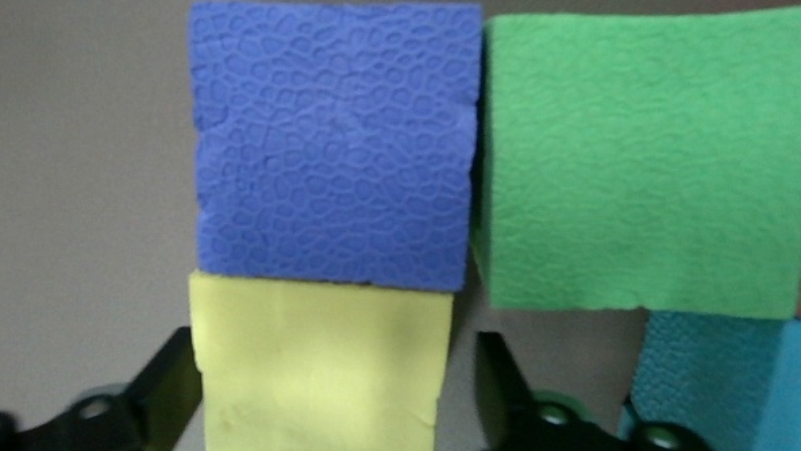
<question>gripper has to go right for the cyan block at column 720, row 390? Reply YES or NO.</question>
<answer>YES.</answer>
